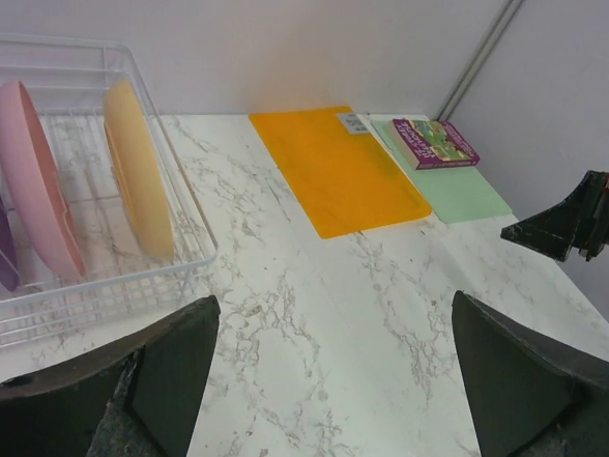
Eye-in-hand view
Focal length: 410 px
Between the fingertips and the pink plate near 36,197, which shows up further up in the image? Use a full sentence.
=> In the image, the pink plate near 36,197 appears further up.
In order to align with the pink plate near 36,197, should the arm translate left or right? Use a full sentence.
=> Relative to my fingers, the pink plate near 36,197 is on my left.
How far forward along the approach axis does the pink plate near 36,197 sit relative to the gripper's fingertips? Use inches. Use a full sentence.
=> The forward offset of the pink plate near 36,197 from the gripper's fingertips along the tool axis is 6.2 in.
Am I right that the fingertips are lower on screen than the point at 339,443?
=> No.
